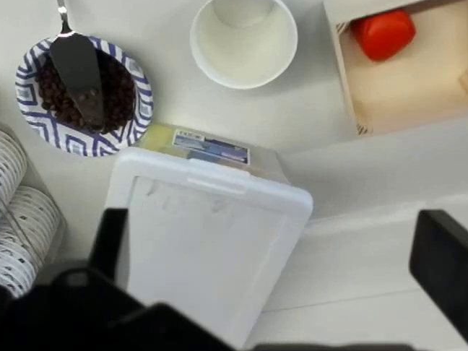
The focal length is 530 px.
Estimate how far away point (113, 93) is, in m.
0.593
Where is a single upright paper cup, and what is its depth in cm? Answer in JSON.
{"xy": [245, 43], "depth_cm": 51.0}
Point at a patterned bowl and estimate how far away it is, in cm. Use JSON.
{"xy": [43, 114], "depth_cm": 60.9}
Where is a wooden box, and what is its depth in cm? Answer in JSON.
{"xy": [414, 64], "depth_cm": 54.4}
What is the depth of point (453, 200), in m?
0.634
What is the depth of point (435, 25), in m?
0.520
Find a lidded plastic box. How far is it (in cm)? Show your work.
Location: (201, 222)
Opposite edges: (108, 192), (280, 274)
Size in pixels = √((280 - 108)² + (274 - 192)²) = 191 px
Actual size ≈ 20.7 cm
Depth = focal length × actual size / size in pixels = 530 × 20.7 / 191 = 57.4 cm
